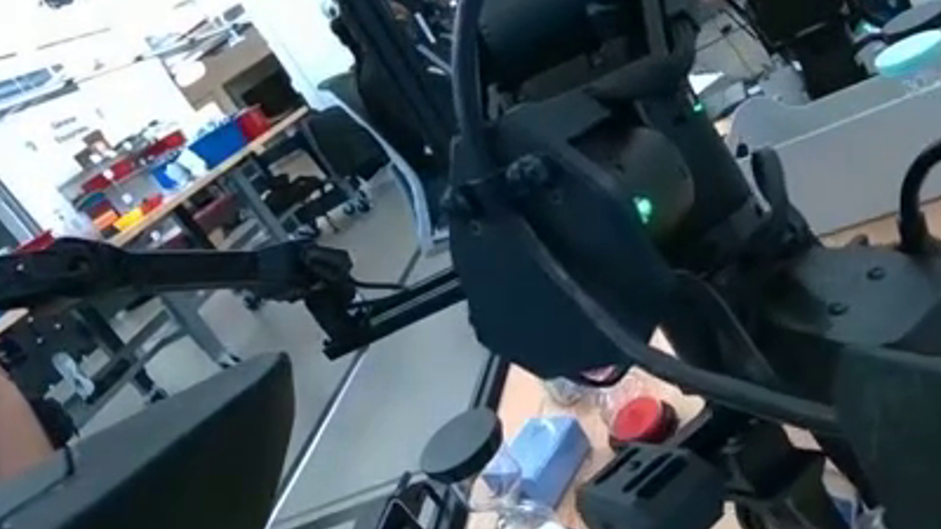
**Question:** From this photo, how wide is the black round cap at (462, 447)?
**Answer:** Approximately 1.7 inches.

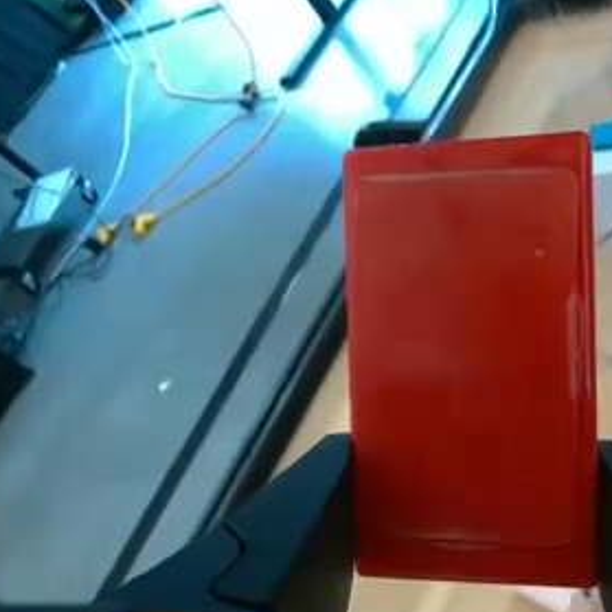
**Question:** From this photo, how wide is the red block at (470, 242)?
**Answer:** Approximately 1.3 inches.

